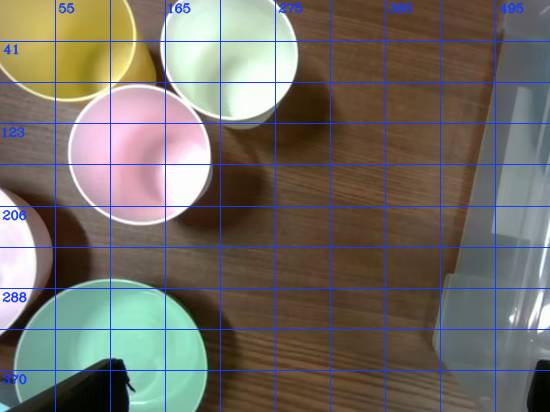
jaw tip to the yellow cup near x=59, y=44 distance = 29.2 centimeters
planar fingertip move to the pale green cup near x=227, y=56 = 7.5 centimeters to the left, 5.4 centimeters up
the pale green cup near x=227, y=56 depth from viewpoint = 30.6 centimeters
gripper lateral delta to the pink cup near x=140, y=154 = 13.8 centimeters to the left
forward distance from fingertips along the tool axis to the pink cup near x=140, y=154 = 22.6 centimeters
